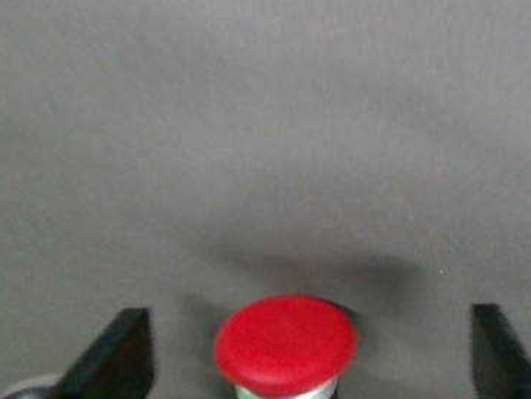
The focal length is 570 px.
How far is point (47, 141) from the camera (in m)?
0.171
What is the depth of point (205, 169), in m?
0.170
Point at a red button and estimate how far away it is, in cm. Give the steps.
Position in the image: (284, 344)
Endpoints: (214, 346), (354, 346)
Size in pixels = 354 - 214 = 140 px
Actual size ≈ 3.8 cm
Distance = focal length · actual size / size in pixels = 570 · 3.8 / 140 = 15.5 cm
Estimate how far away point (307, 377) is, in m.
0.142
